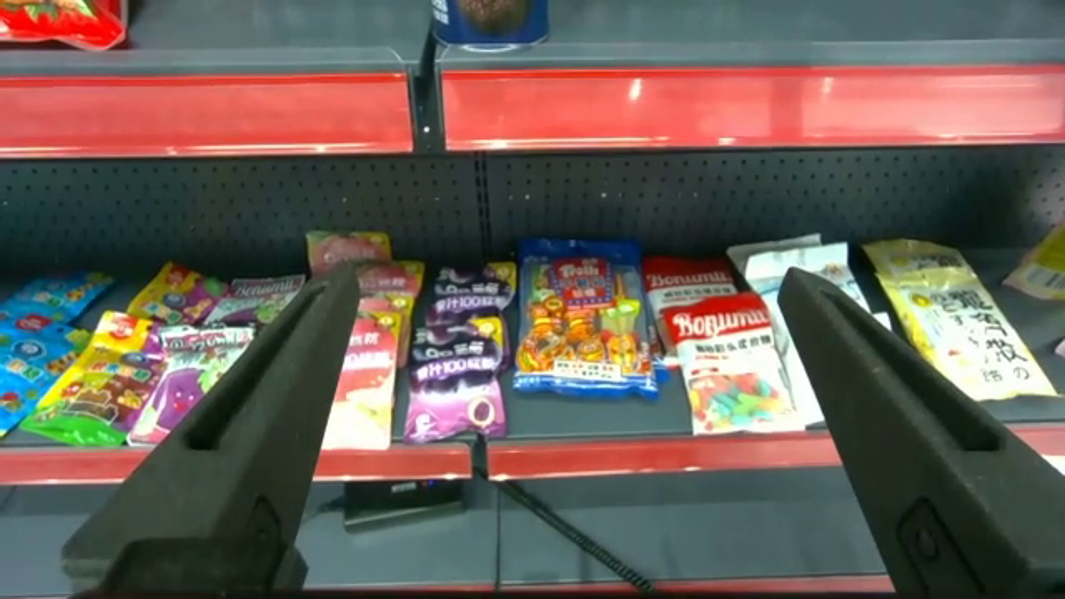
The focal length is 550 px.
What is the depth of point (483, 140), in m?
0.29
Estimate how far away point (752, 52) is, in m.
0.28
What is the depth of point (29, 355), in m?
0.67
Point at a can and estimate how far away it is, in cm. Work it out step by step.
Pixel: (490, 25)
Edge pixels: (433, 25), (548, 25)
Size in the image = 548 - 433 = 115 px
Physical size ≈ 6.2 cm
Depth = focal length * physical size / size in the image = 550 * 6.2 / 115 = 29.7 cm
